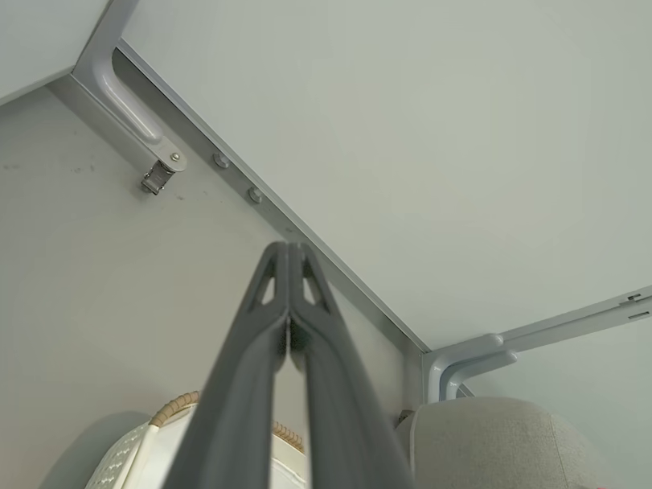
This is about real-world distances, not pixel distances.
The distance separating point (211,290) and point (343,69) is roughly 40.6 centimetres.
Seen from the camera, point (454,354) lies at a depth of 95.3 centimetres.
The distance from the camera to point (357,253) exceeds that to point (190,205) by 14.6 centimetres.
The distance from point (567,135) to point (454,354) is 54.1 centimetres.
For point (400,343) versus point (343,69), closer to the camera is point (343,69).
